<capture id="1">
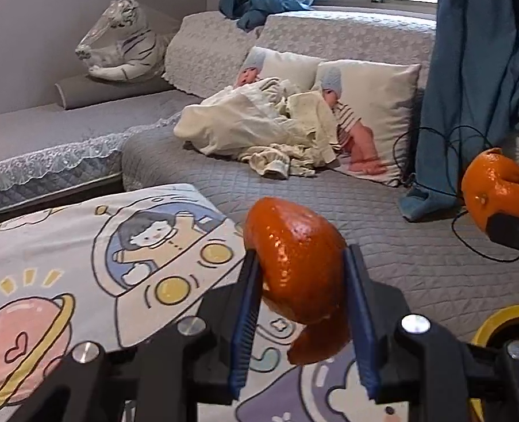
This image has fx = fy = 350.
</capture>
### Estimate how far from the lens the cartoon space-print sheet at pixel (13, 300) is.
Depth: 37.9cm.

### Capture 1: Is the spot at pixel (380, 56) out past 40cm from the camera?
yep

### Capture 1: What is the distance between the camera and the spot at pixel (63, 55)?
Approximately 182.3cm.

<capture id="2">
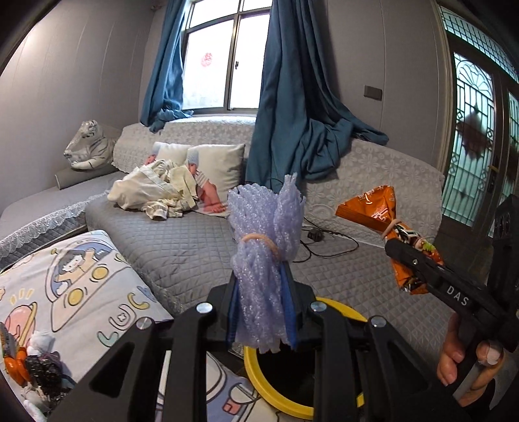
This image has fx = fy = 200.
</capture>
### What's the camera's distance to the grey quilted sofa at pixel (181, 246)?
69.9cm from the camera.

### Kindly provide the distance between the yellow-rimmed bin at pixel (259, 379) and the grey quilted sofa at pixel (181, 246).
About 57.2cm, straight-line.

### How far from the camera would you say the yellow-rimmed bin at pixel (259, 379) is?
It's roughly 22.4cm from the lens.

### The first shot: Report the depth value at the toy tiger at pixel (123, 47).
The depth is 186.7cm.

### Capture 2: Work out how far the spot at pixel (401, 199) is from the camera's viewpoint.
About 76.5cm.

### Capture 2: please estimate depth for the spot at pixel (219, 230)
Roughly 85.0cm.

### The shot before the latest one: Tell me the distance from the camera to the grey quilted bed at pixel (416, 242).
72.4cm.

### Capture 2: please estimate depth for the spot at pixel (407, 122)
About 87.0cm.

